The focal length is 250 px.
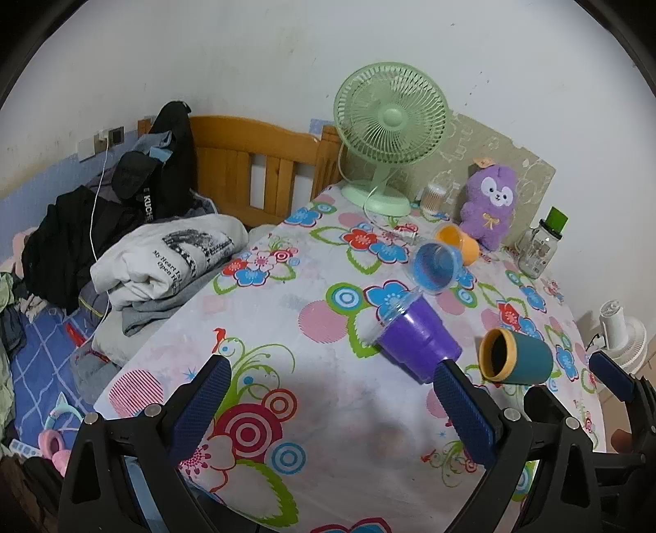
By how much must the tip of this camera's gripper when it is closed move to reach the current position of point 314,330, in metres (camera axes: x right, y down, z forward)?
(-0.017, 0.014, 0.140)

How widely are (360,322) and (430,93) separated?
1.367ft

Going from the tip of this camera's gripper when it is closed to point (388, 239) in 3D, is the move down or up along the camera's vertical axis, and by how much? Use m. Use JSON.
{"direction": "up", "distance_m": 0.121}

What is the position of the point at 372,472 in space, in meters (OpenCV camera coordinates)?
(0.035, 0.156, 0.166)

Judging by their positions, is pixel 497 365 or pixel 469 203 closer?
pixel 497 365

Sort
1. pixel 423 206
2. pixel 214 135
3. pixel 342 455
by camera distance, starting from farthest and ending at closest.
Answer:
pixel 214 135 > pixel 423 206 > pixel 342 455

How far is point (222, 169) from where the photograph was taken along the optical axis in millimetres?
750

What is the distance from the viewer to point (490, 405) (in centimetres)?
7.1

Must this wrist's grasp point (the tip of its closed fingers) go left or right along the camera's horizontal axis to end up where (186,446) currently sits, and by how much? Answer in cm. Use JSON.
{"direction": "left", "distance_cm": 4.8}

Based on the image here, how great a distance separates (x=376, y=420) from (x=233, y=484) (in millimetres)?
138

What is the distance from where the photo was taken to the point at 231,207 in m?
0.838

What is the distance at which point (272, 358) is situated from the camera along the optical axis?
23.5 cm

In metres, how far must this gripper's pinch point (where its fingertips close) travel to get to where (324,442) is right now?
0.110

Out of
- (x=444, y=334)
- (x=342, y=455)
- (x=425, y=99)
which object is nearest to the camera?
(x=342, y=455)

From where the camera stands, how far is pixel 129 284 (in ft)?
1.241

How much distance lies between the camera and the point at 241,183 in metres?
0.769

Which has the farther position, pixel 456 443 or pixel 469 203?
pixel 469 203

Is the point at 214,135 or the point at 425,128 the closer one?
the point at 425,128

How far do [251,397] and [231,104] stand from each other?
847mm

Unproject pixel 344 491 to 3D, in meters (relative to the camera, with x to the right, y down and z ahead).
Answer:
(0.011, 0.163, 0.151)

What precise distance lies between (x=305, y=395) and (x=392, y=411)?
3.34 inches

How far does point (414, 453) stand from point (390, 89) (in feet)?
1.730

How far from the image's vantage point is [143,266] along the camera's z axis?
0.360 meters

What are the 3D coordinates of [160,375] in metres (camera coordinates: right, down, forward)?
(-0.160, 0.085, 0.188)

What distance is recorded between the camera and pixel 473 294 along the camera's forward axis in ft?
1.245

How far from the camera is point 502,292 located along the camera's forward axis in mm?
407

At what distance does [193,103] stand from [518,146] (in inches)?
41.64
